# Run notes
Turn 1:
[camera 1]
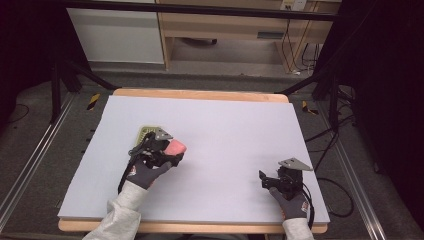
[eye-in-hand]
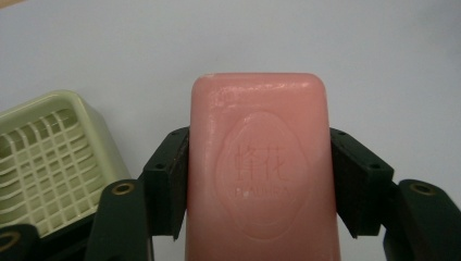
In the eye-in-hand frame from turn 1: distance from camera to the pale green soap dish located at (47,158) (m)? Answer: 0.170
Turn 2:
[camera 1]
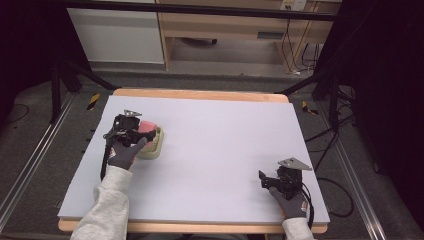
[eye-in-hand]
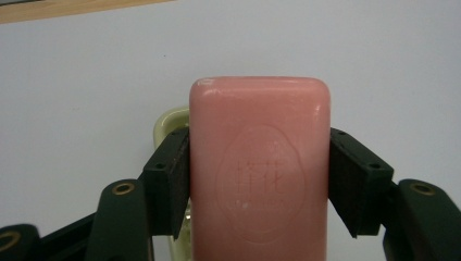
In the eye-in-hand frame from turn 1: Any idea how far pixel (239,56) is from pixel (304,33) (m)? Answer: 0.079
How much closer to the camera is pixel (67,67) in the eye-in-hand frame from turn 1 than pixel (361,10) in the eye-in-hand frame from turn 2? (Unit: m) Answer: 0.064
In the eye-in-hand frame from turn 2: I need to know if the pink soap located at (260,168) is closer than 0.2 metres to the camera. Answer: Yes
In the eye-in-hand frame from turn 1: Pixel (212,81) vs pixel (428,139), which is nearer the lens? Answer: pixel (212,81)
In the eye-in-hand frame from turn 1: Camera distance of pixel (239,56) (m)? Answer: 0.236
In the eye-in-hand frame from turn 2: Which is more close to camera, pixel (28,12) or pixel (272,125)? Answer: pixel (272,125)
